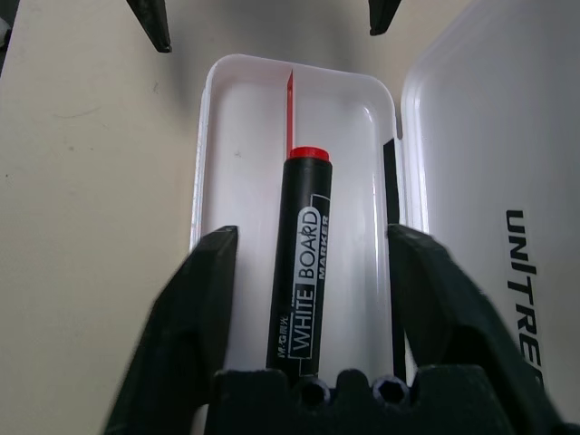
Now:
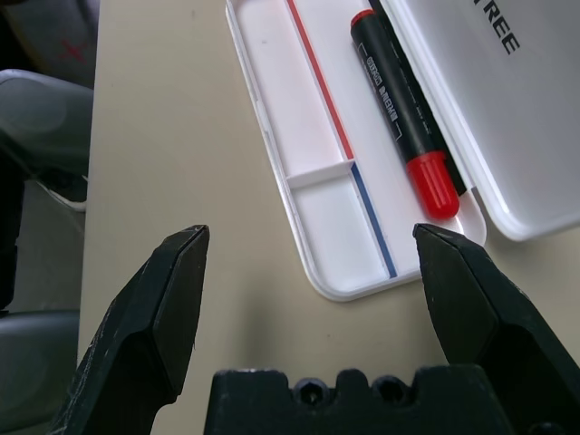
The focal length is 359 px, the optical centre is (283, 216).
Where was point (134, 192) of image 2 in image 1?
[14, 366]
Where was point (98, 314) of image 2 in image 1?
out of view
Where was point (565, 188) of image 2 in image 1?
out of view
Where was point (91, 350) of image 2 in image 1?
on the gripper
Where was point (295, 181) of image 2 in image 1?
hidden
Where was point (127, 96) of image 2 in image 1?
[30, 199]
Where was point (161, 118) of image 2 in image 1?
[79, 246]
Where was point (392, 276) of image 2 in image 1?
out of view
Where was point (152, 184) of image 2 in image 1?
[46, 354]
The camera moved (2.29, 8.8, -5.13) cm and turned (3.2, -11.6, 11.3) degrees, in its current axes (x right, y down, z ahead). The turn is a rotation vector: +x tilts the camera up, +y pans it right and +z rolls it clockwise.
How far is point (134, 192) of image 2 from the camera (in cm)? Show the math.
Match in image 1: (14, 366)
Lens distortion: small
With the camera's turn undone = (14, 366) rotated by (-3.2, 11.6, -11.3) degrees = (140, 411)
Shift in y = 411 - 192 = 219 px
Pixels from centre = 411 - 216 = 195 px
Depth = (focal length · move down - pixels from centre · move ahead) / shift = (359 · 8.8 - 195 · (-5.13)) / 219 = (3159.2 - (-1000.35)) / 219 = 4159.55 / 219 = 19.0 cm
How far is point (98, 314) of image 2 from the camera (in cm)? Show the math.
Match in image 1: out of view, so can't triangulate
Depth ≈ 16.9 cm
